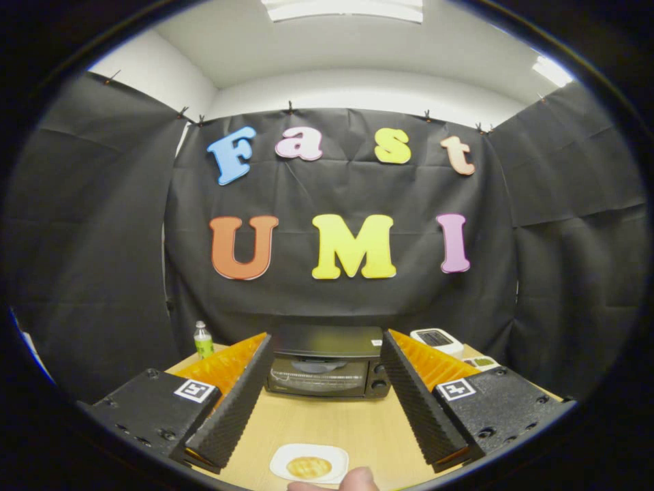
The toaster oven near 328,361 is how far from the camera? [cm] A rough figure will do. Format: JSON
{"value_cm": 45}

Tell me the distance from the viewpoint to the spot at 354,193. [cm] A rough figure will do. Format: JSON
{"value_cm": 96}

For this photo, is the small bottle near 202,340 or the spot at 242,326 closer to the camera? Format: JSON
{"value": "small bottle near 202,340"}

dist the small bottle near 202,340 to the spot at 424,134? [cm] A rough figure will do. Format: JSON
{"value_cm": 149}

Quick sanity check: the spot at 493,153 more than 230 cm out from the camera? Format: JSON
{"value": false}

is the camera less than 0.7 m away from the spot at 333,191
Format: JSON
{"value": false}

